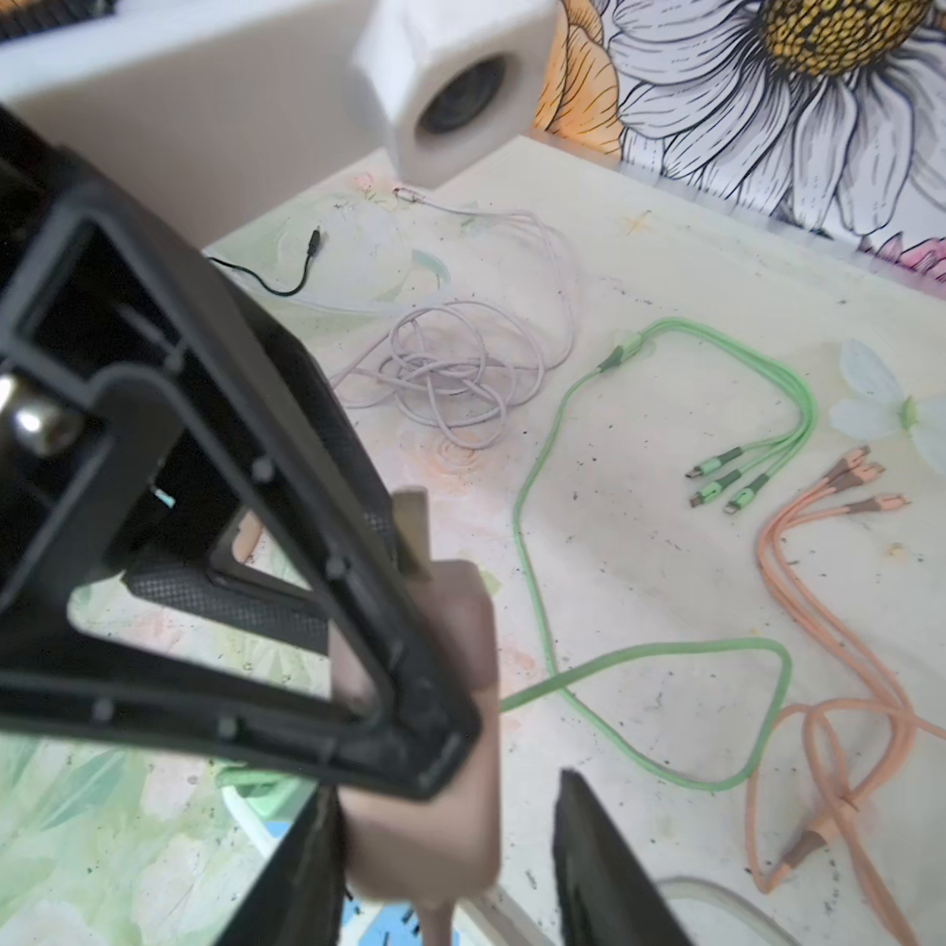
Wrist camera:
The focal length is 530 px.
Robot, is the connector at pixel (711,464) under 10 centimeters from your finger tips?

no

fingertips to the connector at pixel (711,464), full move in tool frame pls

right by 16.8 centimeters, down by 5.2 centimeters, forward by 25.9 centimeters

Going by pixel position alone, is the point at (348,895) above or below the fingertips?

below

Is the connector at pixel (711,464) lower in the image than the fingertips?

no

